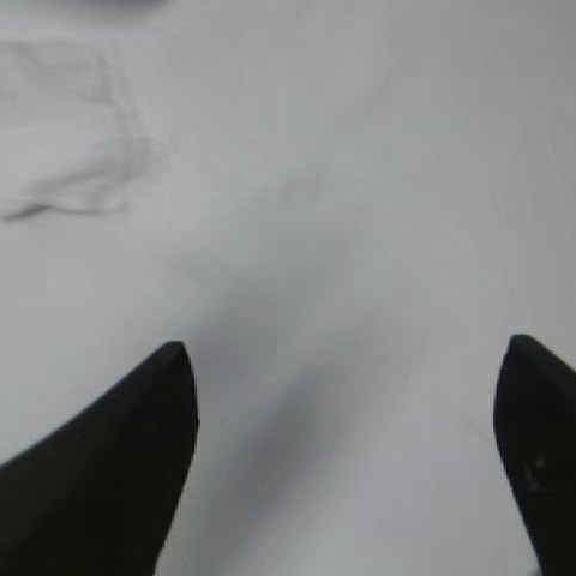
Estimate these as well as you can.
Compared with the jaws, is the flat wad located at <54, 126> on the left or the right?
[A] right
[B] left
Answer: B
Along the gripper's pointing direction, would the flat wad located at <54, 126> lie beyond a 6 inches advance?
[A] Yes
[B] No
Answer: A
